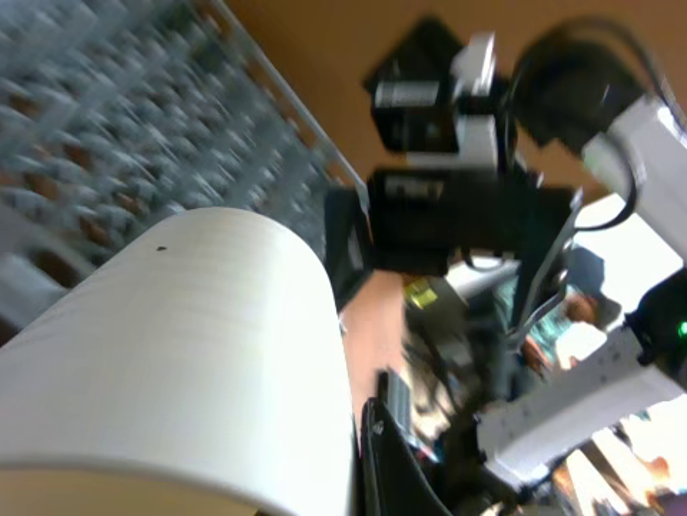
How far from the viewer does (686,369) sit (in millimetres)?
355

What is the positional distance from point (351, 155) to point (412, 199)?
545 millimetres

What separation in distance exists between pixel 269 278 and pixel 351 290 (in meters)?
0.17

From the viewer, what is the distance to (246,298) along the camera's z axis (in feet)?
0.30

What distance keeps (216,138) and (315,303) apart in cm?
49.5

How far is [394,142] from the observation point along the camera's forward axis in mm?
258

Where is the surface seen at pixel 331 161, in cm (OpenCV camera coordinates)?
(-1.9, -15.5, 74.6)

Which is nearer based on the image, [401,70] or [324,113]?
[401,70]

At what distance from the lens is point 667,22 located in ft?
1.98

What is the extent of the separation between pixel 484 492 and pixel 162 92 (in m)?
0.55

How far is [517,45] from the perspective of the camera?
0.66 metres

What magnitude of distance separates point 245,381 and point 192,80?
0.55 metres

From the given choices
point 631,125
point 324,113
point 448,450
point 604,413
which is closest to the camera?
point 631,125

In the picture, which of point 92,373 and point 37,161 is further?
point 37,161

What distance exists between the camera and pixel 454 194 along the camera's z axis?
0.26 metres

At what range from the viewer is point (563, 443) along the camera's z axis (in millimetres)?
440

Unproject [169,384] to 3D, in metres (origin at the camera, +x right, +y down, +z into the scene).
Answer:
(-0.023, 0.017, 0.063)

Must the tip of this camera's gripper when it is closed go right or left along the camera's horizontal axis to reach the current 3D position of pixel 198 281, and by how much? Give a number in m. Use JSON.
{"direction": "left", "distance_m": 0.030}

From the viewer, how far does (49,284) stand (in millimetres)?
288

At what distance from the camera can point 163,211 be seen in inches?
18.43

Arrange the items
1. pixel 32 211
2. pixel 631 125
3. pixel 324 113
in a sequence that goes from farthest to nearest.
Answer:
pixel 324 113 > pixel 32 211 > pixel 631 125

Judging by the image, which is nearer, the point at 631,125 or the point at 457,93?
the point at 457,93

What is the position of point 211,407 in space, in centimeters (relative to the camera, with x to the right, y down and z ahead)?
(-1.7, 2.0, 6.1)

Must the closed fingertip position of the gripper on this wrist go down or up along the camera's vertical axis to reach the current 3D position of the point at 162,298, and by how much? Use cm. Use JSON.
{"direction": "up", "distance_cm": 2.7}

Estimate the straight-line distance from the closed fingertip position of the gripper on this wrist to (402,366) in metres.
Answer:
0.72

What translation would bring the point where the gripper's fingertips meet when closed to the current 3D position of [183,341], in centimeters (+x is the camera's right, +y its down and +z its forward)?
(-2.6, -2.1, -2.3)

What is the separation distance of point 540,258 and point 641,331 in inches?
9.78
